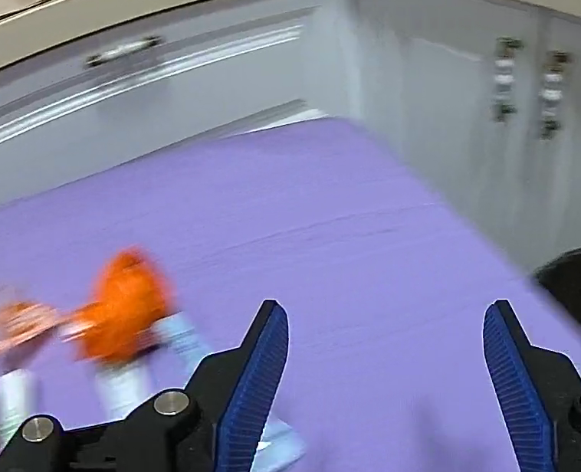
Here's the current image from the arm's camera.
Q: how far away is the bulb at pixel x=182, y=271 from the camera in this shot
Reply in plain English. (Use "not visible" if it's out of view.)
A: not visible
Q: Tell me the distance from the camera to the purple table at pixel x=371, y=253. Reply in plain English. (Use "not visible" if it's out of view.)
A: I'd estimate 26.0 cm.
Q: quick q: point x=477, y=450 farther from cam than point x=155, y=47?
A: No.
